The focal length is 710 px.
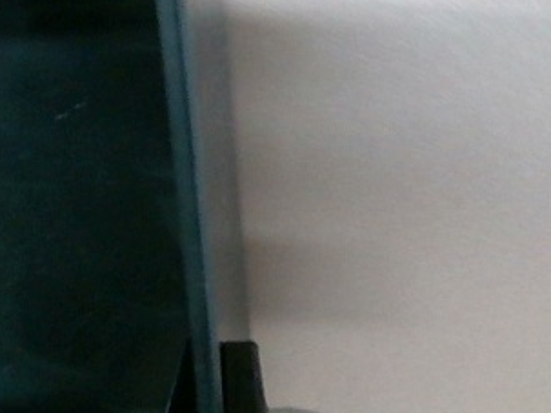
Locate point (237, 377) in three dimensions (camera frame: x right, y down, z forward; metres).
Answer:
(-0.008, 0.034, 0.145)

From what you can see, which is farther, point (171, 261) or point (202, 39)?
point (171, 261)

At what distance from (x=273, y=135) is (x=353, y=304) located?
0.217 ft

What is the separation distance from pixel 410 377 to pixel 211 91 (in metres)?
0.125

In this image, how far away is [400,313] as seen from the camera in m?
0.252

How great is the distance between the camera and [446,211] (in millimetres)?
242

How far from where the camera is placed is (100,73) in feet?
0.741

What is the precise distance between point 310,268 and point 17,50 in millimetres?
123

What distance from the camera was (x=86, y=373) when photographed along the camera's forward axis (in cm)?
25.5

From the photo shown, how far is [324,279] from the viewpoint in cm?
25.0

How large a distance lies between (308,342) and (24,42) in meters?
0.141

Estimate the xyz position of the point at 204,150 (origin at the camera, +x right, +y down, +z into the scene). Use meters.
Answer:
(-0.012, -0.010, 0.120)

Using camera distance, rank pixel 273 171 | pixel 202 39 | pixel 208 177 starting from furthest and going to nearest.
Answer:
pixel 273 171, pixel 202 39, pixel 208 177

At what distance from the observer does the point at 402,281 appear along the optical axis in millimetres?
249

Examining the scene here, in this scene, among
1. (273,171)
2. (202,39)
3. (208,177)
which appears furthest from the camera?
(273,171)

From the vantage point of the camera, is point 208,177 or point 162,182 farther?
point 162,182

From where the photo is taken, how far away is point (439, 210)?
24.2cm

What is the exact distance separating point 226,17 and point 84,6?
0.150 ft

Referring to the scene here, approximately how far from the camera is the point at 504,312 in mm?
252

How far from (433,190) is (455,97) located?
3.2 centimetres

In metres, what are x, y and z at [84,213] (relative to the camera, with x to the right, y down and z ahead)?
(-0.065, 0.002, 0.240)

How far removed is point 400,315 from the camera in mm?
252
